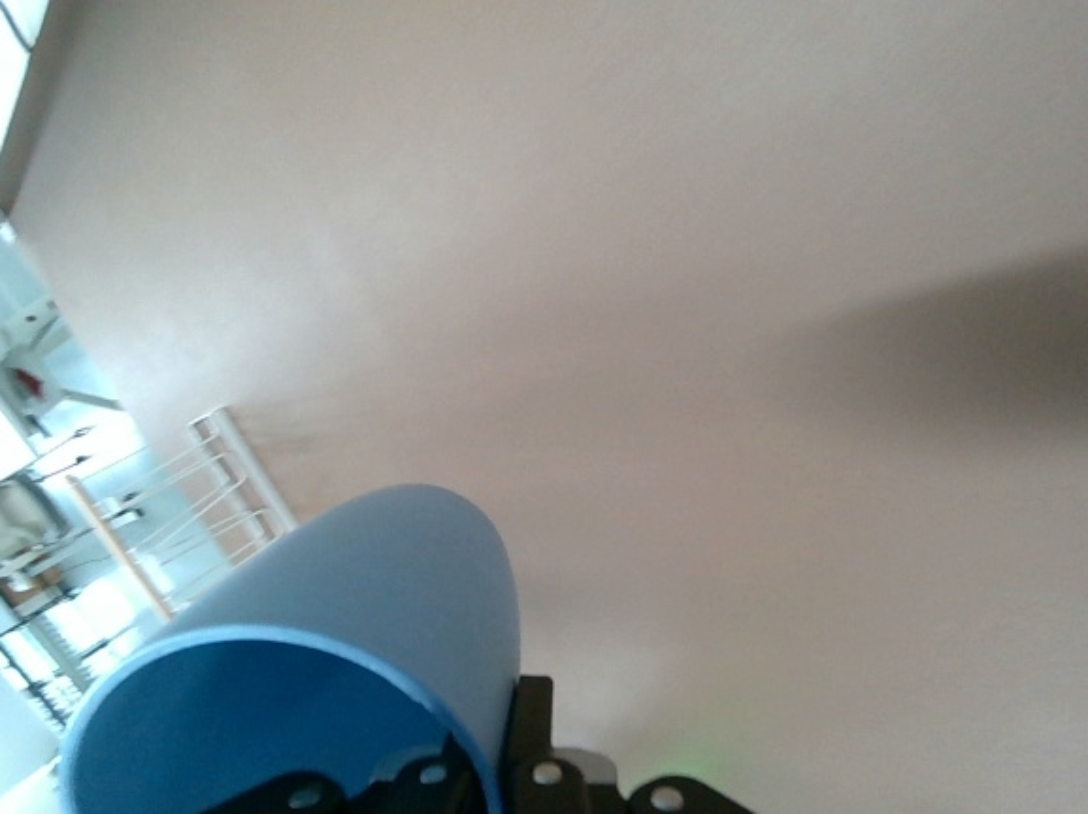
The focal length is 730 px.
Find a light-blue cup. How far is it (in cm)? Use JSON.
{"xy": [357, 645], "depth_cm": 11.3}
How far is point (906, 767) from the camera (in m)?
0.50
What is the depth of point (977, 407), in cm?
34.1
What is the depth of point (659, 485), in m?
0.50
